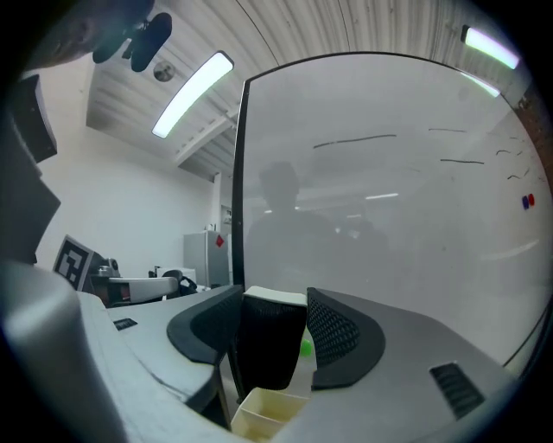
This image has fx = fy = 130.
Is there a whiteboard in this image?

Yep.

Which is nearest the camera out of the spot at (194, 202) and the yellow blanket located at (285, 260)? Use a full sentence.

This image doesn't seem to have a yellow blanket in it.

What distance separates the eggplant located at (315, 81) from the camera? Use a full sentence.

I don't see any eggplant in this image.

